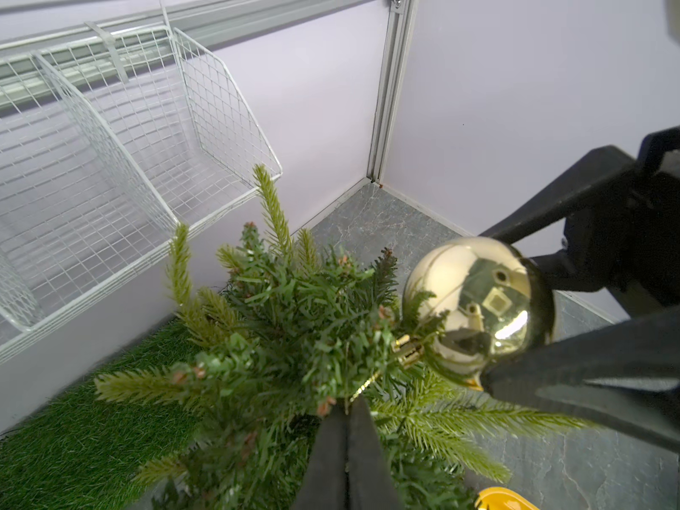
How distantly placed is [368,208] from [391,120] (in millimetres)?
206

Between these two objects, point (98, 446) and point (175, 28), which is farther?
point (98, 446)

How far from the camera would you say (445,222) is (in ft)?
2.294

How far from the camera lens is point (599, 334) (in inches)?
2.99

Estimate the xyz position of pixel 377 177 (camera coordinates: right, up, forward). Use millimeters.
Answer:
(105, 204, 804)

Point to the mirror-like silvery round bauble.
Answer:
(475, 304)

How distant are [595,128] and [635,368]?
564mm

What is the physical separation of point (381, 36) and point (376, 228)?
0.362 meters

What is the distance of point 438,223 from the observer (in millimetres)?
695

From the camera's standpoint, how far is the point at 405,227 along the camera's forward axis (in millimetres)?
681

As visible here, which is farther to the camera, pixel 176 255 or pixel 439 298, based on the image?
pixel 176 255

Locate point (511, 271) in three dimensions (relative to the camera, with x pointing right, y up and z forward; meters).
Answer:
(0.059, -0.005, 0.098)

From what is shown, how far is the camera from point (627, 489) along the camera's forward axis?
402 mm

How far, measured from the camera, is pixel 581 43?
0.421 metres

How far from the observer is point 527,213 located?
0.371ft

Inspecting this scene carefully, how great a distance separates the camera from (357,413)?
8.3 cm

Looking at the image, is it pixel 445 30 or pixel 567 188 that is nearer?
pixel 567 188
